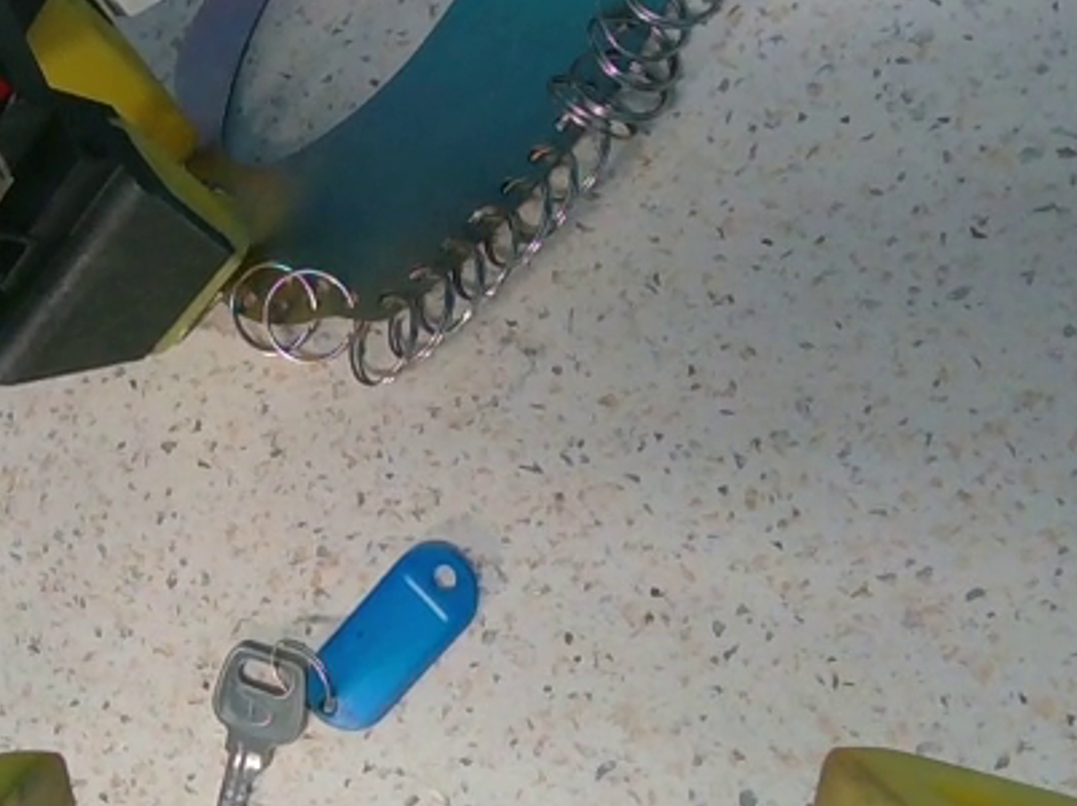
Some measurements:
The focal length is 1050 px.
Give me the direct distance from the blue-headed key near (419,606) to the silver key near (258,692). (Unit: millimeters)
approx 46 millimeters

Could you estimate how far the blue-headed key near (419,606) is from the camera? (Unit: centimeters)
It's 23.5 centimeters away.

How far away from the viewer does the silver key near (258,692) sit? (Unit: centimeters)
It's about 24.8 centimeters away.

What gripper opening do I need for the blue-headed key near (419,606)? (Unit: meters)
Somewhere near 0.021 meters.

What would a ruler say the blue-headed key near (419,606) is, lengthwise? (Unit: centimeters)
That's around 5.0 centimeters.

